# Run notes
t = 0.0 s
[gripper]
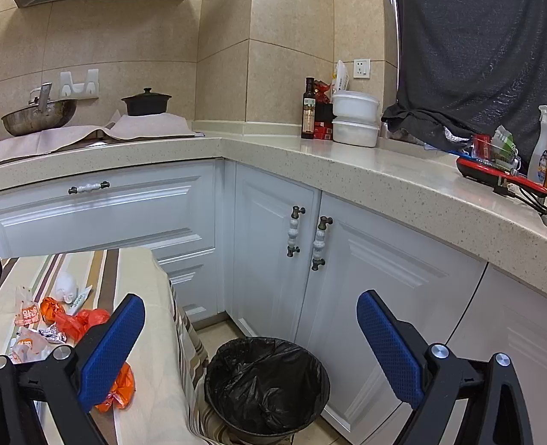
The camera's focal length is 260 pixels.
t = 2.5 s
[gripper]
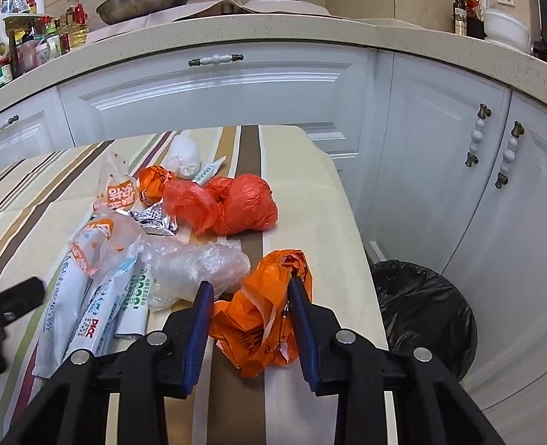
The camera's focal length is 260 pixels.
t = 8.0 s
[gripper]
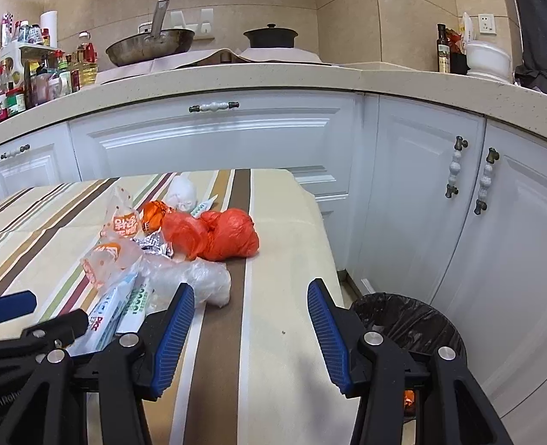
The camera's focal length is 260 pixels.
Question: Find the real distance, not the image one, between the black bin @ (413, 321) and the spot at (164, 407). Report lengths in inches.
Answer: approx 20.3 inches

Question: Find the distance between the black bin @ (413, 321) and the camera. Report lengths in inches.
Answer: It's 18.7 inches away.

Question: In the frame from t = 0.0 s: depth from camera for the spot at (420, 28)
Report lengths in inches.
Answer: 28.8 inches.

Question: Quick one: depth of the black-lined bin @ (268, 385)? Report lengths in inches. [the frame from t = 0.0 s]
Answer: About 22.7 inches.

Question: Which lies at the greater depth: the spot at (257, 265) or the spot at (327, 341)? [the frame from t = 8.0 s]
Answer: The spot at (257, 265), it's more distant.

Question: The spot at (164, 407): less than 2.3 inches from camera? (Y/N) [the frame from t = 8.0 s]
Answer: N

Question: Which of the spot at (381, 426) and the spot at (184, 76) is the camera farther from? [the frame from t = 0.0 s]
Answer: The more distant is the spot at (184, 76).

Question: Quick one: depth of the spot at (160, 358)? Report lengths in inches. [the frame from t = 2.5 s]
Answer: Approximately 2.6 inches.

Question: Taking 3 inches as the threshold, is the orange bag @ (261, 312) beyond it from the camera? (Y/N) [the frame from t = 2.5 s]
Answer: Y

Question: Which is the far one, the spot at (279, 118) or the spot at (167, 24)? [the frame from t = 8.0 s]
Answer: The spot at (167, 24) is farther.

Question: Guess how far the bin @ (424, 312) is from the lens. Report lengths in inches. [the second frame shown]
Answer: Its depth is about 18.1 inches.

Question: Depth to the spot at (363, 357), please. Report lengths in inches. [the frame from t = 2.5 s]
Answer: Maybe 2.7 inches.

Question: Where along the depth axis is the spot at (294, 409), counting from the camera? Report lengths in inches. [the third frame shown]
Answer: About 5.0 inches.

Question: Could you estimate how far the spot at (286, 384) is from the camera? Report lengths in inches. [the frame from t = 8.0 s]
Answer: The depth is 5.5 inches.

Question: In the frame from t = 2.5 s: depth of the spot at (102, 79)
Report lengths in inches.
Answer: Around 17.3 inches.

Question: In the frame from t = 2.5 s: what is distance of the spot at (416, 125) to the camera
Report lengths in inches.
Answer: The depth is 20.4 inches.

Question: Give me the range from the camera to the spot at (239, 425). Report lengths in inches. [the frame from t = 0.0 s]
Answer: The depth is 16.8 inches.

